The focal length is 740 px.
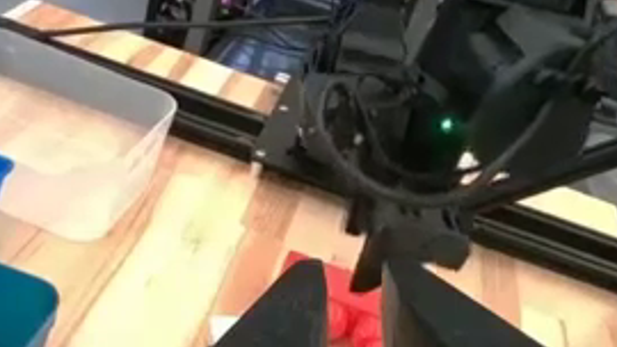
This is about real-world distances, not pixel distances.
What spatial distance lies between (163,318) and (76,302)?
0.207 feet

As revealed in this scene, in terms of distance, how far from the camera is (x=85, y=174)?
55.1 centimetres

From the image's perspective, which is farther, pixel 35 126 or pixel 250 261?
pixel 35 126

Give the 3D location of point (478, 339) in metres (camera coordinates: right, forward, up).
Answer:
(0.018, 0.078, -0.017)

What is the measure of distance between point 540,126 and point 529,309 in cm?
34.5

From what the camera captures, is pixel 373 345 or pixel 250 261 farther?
pixel 250 261

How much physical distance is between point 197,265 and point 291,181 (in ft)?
0.571

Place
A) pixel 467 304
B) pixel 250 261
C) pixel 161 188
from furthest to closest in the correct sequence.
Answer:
pixel 161 188, pixel 250 261, pixel 467 304

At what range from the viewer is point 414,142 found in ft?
1.462

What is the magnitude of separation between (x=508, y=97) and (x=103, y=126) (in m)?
0.457

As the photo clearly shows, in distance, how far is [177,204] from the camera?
66.0 centimetres

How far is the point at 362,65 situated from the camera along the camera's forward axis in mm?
640

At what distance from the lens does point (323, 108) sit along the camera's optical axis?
45.8 centimetres

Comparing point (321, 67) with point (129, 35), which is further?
point (129, 35)

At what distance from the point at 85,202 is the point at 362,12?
0.284 m

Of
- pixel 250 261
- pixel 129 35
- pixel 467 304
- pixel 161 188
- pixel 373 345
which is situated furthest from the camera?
pixel 129 35

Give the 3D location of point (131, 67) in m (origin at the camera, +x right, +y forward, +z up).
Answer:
(-0.198, 0.819, 0.119)

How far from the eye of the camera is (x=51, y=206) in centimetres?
56.7

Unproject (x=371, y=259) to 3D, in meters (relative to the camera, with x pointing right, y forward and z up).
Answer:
(0.039, 0.461, -0.053)

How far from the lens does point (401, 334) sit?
9.2cm

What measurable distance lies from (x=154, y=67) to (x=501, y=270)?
443mm

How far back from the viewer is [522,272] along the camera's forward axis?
73.0 cm

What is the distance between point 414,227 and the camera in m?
0.422
